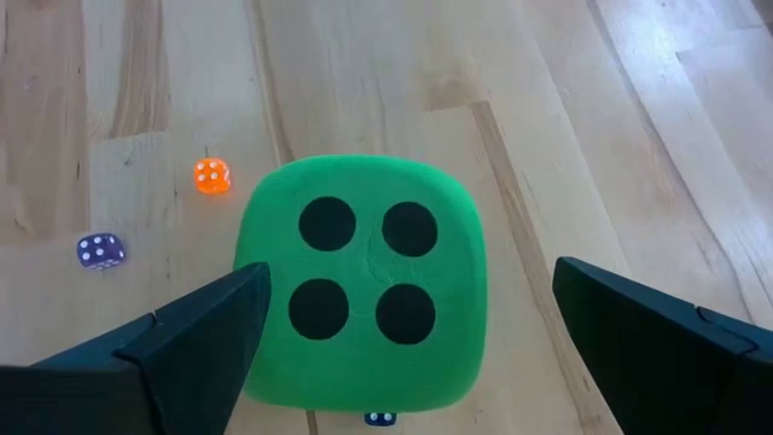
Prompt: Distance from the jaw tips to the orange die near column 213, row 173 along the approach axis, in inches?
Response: Around 3.5 inches to go.

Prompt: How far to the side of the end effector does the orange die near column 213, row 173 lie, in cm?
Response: My estimate is 9.4 centimetres to the left.

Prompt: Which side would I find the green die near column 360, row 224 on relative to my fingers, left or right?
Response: The green die near column 360, row 224? left.

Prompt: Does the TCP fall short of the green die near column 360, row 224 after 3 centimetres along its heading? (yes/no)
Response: No.

